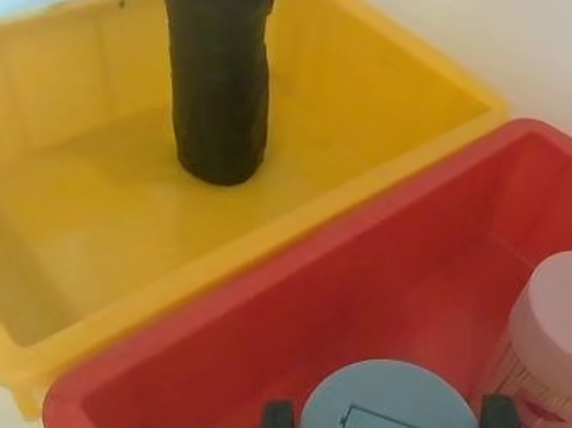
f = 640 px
- What's the camera's distance to the surface at [473, 227], in inches? Answer in a sentence.
- The distance between the lens and the surface at [473, 227] is 12.4 inches.
- Does the surface at [564, 268] lie farther from the camera than the surface at [494, 304]? (yes/no)
- no
- Is distance camera to the surface at [523, 340] smaller than 6 inches? (yes/no)
- no
- What's the depth to the surface at [357, 142], in inches? Answer in a sentence.
- From the lens, the surface at [357, 142] is about 14.8 inches away.
- distance from camera to the surface at [61, 102], in inches? Answer in a sentence.
- The distance from the camera to the surface at [61, 102] comes out to 13.5 inches.
- Not the pixel distance, the real one: how far is the surface at [61, 102] from the surface at [442, 75], in inches? Answer in a sentence.
- The distance separating the surface at [61, 102] and the surface at [442, 75] is roughly 7.5 inches.
- Find the distance between the surface at [473, 227] and the surface at [494, 304]. Give it in inches. Answer in a sentence.
- distance from the surface at [473, 227] to the surface at [494, 304] is roughly 1.6 inches
